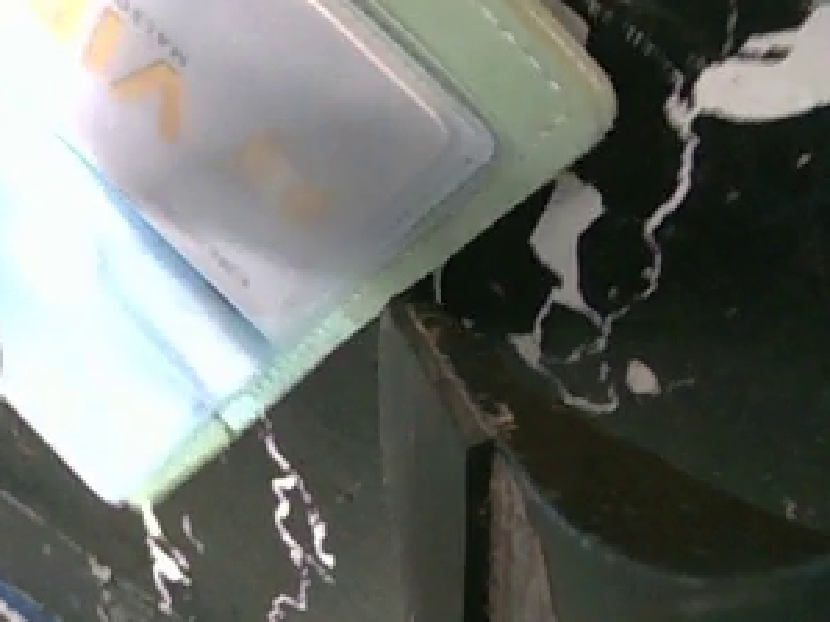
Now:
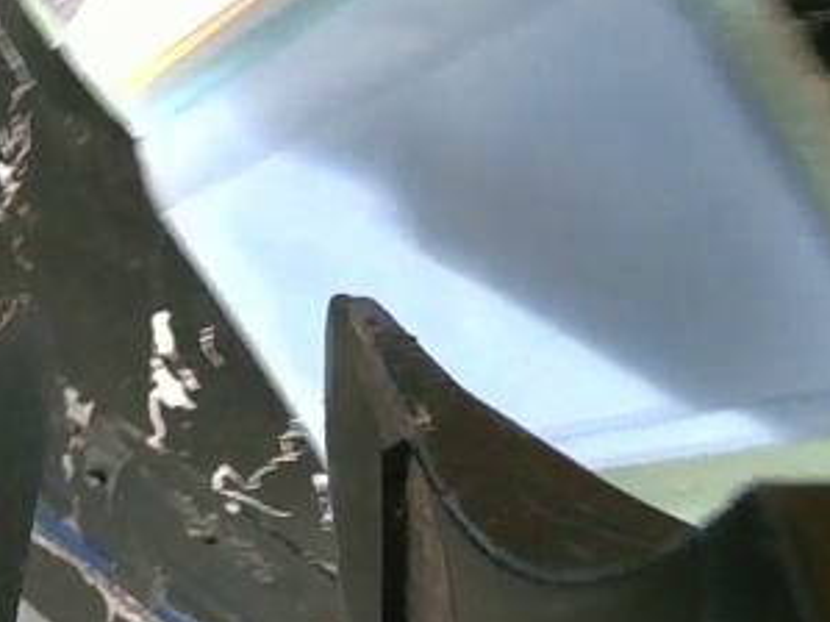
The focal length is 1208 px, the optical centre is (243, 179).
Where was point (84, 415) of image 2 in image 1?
[106, 575]
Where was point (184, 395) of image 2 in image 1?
[180, 572]
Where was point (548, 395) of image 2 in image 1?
hidden
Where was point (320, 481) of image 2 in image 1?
out of view
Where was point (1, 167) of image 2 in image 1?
out of view
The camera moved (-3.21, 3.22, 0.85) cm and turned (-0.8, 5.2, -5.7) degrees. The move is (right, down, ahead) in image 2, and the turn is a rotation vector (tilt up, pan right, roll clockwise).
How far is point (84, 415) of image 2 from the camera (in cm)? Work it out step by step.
In image 1: (106, 575)
Lens distortion: small
Corrected for the turn = (106, 575) rotated by (0.8, -5.2, 5.7) degrees = (-44, 541)
Disparity in x = -44 - 84 = -128 px
Pixels from centre = -44 - 243 = -287 px
Depth = (focal length * move right - pixels from centre * move ahead) / disparity = (1208 * (-3.21) - (-287) * 0.85) / (-128) = (-3877.68 - (-243.95)) / (-128) = -3633.73 / (-128) = 28.4 cm
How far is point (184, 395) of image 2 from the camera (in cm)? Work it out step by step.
In image 1: (180, 572)
Lens distortion: small
Corrected for the turn = (180, 572) rotated by (0.8, -5.2, 5.7) degrees = (32, 544)
Disparity in x = 32 - 184 = -152 px
Pixels from centre = 32 - 243 = -211 px
Depth = (focal length * move right - pixels from centre * move ahead) / disparity = (1208 * (-3.21) - (-211) * 0.85) / (-152) = (-3877.68 - (-179.35)) / (-152) = -3698.33 / (-152) = 24.3 cm
